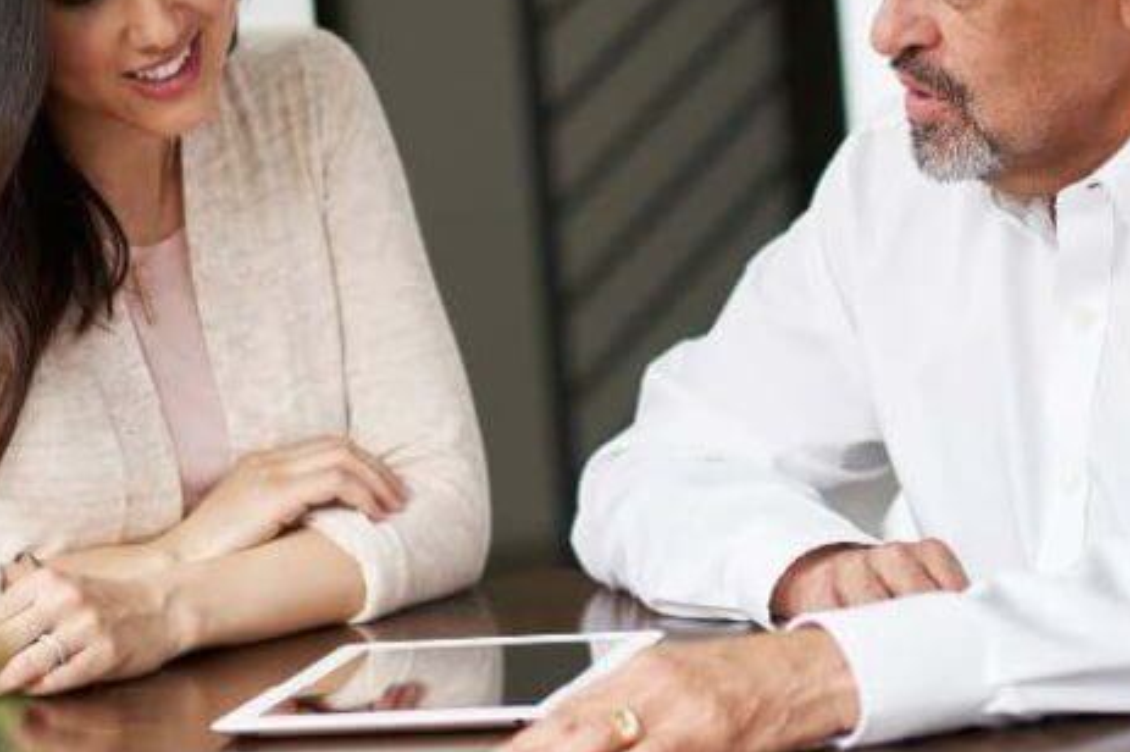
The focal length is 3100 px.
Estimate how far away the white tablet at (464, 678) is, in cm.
179.4
